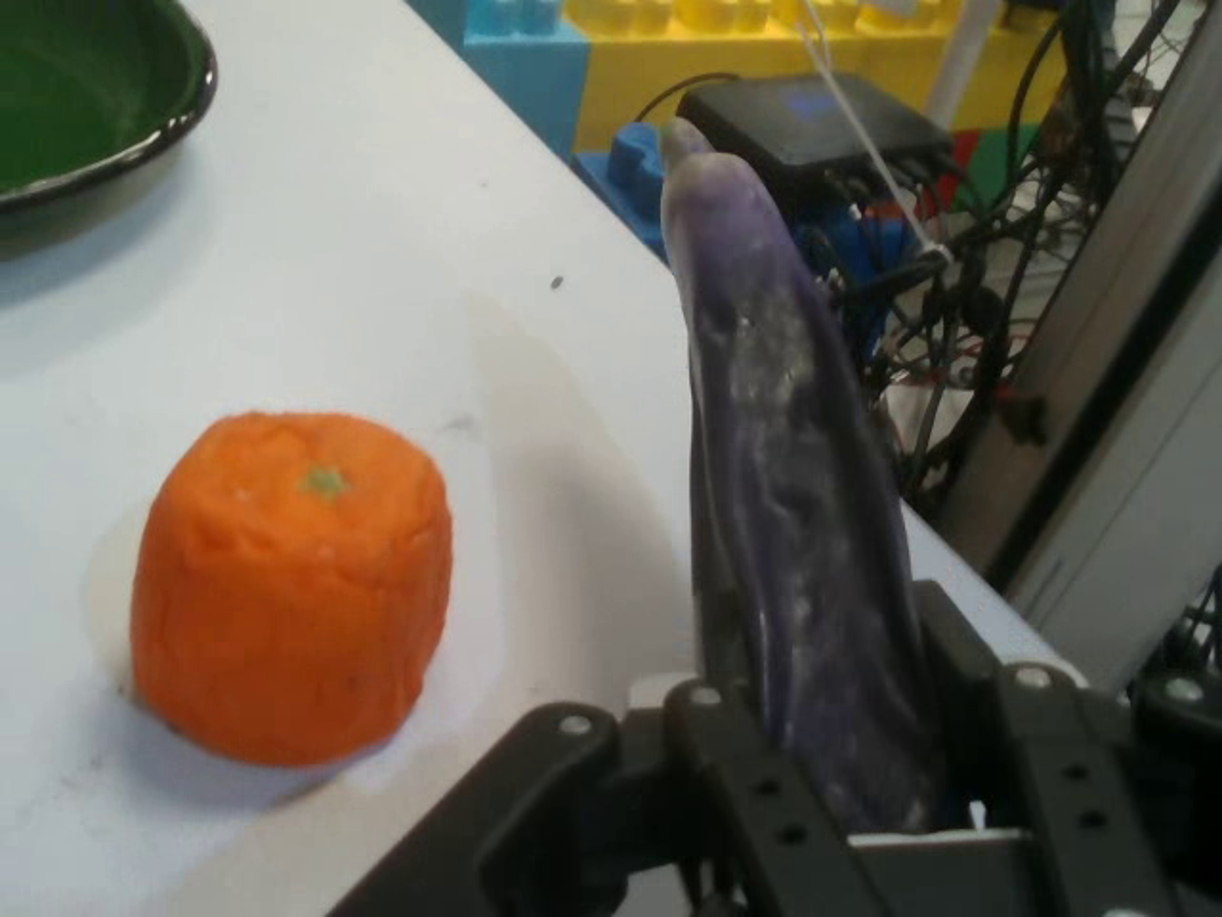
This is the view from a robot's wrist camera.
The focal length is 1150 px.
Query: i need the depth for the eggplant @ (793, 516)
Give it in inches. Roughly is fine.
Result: 7 in
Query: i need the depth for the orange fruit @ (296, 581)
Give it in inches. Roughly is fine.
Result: 8 in
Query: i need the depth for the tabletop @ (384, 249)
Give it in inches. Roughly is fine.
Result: 15 in
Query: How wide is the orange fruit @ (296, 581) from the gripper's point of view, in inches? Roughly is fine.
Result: 2 in
